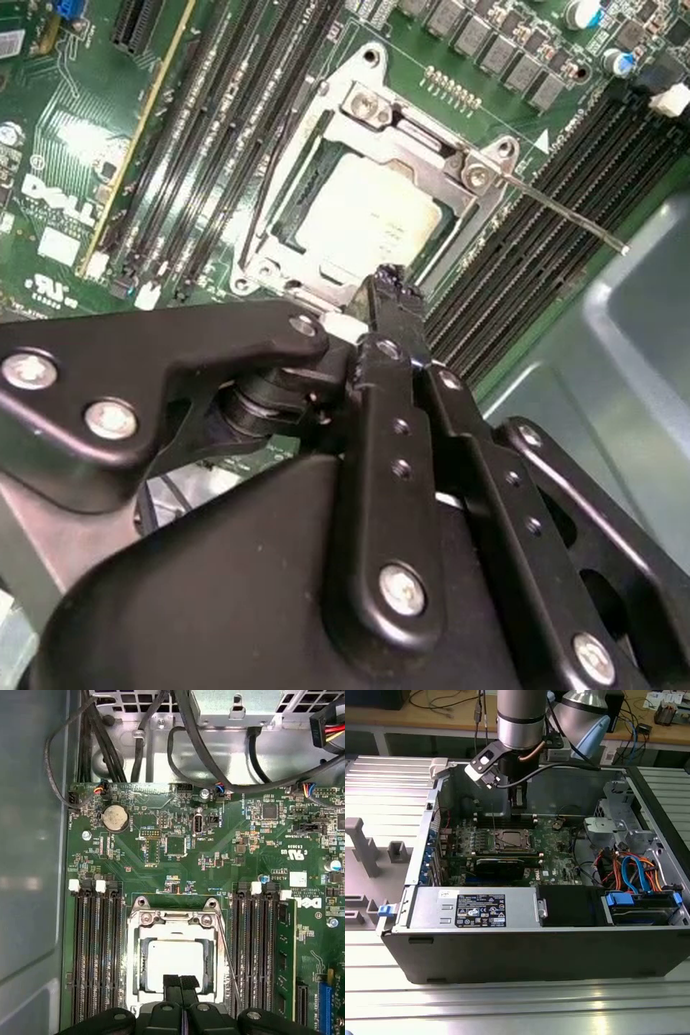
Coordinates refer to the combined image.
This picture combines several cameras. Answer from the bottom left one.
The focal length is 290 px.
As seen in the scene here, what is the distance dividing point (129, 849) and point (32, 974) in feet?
0.370

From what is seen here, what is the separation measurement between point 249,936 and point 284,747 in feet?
0.529

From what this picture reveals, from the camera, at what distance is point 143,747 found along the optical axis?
9.77 inches

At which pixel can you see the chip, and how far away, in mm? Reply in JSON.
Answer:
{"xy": [176, 960], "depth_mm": 215}

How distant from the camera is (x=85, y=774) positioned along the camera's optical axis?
24.5cm

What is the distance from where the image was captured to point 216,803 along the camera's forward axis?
0.755 feet

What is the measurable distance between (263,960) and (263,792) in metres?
0.132

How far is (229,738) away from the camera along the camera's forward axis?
247mm

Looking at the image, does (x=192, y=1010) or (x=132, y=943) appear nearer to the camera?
(x=192, y=1010)

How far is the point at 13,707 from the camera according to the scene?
15.4cm

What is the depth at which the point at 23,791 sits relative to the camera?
166 mm

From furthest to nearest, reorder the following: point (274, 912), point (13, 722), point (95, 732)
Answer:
point (95, 732) > point (274, 912) > point (13, 722)

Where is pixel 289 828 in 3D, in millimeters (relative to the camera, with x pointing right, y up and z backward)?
(92, 27, -229)

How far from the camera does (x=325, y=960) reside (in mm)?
223

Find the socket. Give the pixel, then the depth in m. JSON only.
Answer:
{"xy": [176, 930], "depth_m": 0.217}

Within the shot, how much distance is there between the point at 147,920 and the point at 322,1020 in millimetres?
153

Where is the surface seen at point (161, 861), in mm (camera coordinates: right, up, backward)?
(-9, 1, -227)

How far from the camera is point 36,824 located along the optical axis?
18.3 cm

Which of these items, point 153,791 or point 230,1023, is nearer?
point 230,1023
